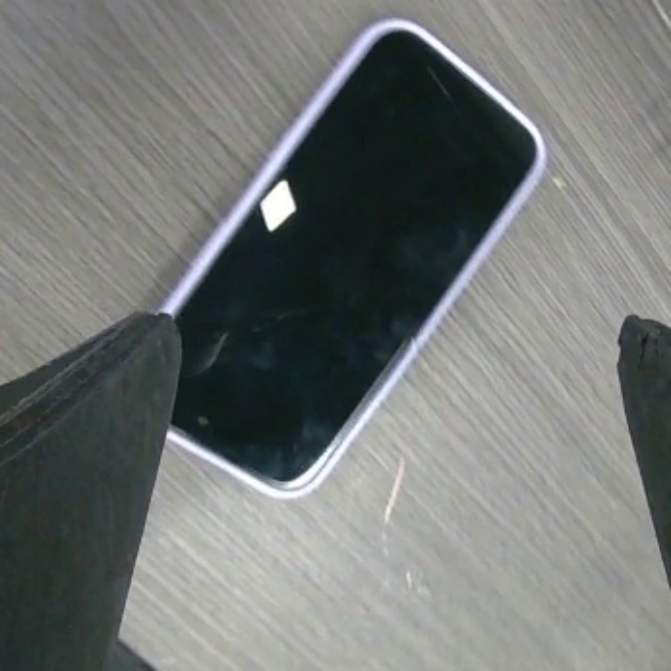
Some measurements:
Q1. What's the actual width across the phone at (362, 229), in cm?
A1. approximately 7.5 centimetres

